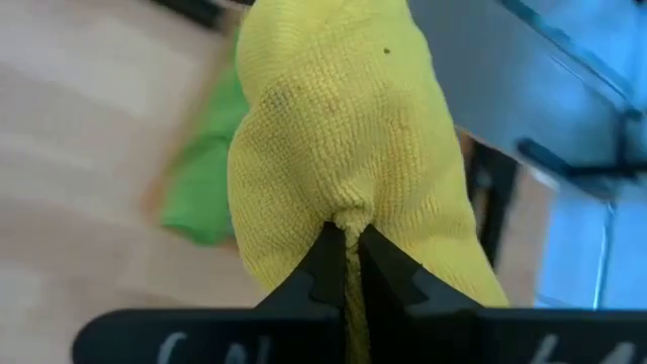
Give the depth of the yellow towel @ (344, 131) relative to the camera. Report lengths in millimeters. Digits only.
95

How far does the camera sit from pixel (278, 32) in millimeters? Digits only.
104

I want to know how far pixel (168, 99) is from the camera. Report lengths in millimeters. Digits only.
292

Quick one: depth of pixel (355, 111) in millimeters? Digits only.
95

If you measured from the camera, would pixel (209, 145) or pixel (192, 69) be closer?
pixel (209, 145)

